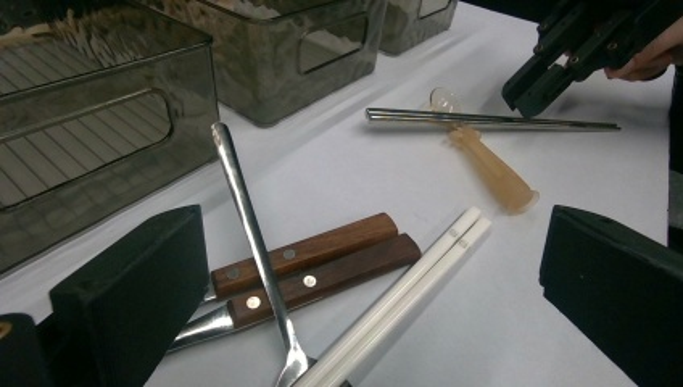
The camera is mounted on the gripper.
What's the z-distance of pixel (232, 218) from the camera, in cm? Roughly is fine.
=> ~19 cm
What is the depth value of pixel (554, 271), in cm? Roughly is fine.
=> ~8 cm
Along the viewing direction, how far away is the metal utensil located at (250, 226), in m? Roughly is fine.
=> ~0.17 m
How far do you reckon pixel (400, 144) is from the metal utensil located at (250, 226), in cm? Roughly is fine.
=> ~14 cm
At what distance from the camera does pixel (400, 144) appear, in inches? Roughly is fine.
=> ~10 in
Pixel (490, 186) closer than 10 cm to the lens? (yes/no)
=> No
